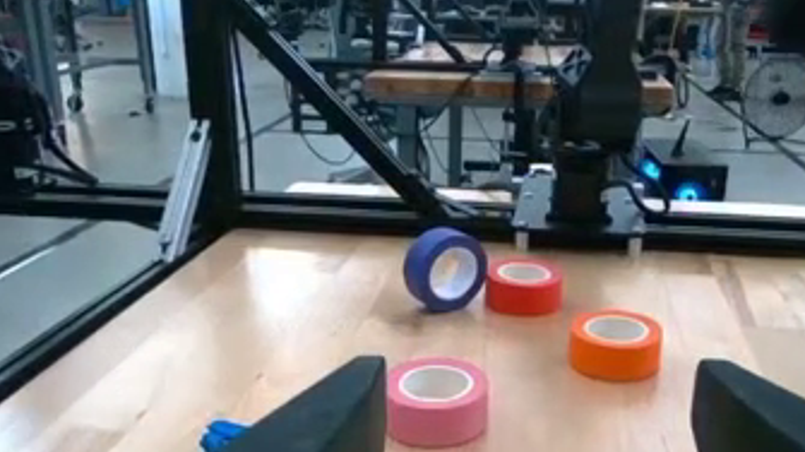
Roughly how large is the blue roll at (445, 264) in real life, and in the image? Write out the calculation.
Physical size ≈ 6.2 cm
Edge pixels: (445, 229), (445, 311)
Apparent size = 311 − 229 = 82 px
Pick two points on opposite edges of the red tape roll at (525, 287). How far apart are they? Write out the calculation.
Physical size ≈ 5.9 cm
Edge pixels: (486, 287), (563, 287)
Apparent size = 563 − 486 = 77 px
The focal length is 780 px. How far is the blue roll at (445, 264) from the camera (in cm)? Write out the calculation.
Depth = focal length × physical size / apparent size = 780 × 6.2 / 82 = 59.0 cm
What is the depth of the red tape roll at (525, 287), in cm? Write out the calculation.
Depth = focal length × physical size / apparent size = 780 × 5.9 / 77 = 59.8 cm
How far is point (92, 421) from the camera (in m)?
0.445
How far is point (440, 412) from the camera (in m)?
0.427
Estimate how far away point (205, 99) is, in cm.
74.6
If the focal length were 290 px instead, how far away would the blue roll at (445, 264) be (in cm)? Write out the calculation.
Depth = focal length × physical size / apparent size = 290 × 6.2 / 82 = 21.9 cm
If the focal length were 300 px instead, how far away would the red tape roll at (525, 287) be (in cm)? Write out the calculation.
Depth = focal length × physical size / apparent size = 300 × 5.9 / 77 = 23.0 cm
